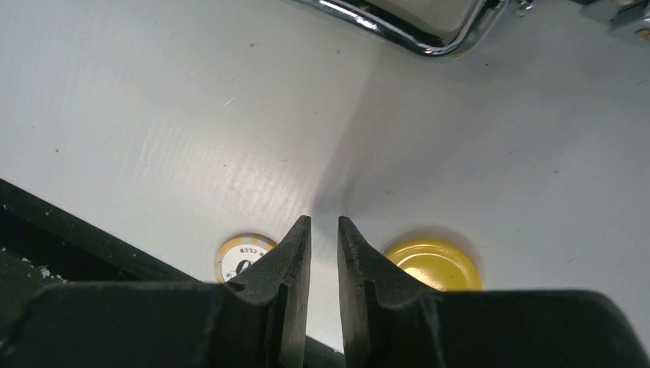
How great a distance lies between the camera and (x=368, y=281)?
77 millimetres

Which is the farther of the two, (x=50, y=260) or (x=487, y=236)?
(x=50, y=260)

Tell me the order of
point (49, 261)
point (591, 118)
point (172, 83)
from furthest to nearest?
point (49, 261), point (172, 83), point (591, 118)

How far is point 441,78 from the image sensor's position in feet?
0.44

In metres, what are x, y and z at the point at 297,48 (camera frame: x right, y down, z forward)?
(-0.013, -0.057, 0.139)

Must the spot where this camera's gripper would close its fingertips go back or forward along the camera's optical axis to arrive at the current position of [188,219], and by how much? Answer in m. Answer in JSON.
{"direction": "forward", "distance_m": 0.019}

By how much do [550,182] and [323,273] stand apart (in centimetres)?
11.0

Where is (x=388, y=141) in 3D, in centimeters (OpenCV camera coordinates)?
(2.6, -1.9, 14.4)

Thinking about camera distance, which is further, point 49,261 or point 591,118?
point 49,261

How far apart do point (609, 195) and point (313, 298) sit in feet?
0.46

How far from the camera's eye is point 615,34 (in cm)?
12.2

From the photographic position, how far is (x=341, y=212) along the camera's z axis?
6.13 inches

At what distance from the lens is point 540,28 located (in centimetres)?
12.5

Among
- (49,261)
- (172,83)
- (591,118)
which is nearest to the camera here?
(591,118)

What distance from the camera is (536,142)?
0.444 feet

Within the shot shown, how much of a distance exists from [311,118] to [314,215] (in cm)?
4.5

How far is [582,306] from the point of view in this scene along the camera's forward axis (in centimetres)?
3.2

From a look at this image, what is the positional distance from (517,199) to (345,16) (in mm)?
105

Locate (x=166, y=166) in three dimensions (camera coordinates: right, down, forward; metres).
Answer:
(-0.079, -0.009, 0.162)

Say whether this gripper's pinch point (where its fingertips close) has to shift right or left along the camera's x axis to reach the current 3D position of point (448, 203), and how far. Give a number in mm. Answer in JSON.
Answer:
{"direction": "right", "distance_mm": 55}

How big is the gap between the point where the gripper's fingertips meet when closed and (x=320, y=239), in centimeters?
1.5

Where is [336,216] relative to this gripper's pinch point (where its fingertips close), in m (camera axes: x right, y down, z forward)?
(0.006, -0.002, 0.007)

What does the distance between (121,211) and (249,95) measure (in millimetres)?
95

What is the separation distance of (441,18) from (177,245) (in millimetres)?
164

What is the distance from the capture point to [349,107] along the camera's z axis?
142 millimetres

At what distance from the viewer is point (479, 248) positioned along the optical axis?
151 millimetres

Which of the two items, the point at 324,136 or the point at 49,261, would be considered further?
the point at 49,261
